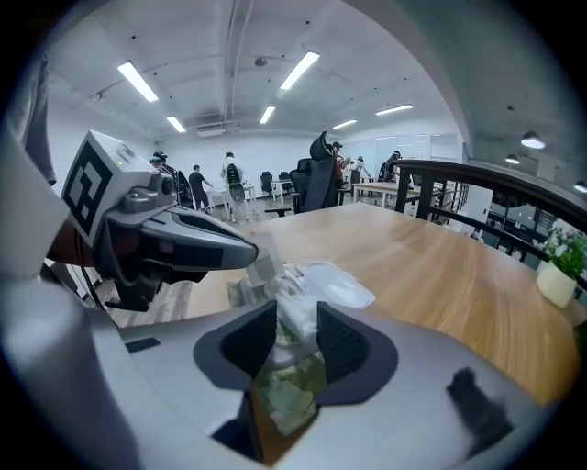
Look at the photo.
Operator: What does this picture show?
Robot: It shows a wide-angle view from a gripper at a wooden table in a large, bright room where several people are standing in the background.
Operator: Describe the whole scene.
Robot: A gripper's dark-tipped jaws are at a crumpled white and greenish item by a wooden table, with another gripper-like device carrying a black and white square marker on the left. A potted plant stands on the right near a dark railing. Behind the table is a bright, open room with people, office chairs and strip lights on the ceiling.
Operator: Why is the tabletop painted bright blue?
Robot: The tabletop isn't blue; it has a light brown wood look.
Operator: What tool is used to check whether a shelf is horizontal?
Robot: A spirit level.
Operator: Taking the point at (236, 249) as the closer one, how much farther is the point at (198, 119)? Answer in a sentence.
Robot: The point at (198, 119) is farther by 327.5 centimeters.
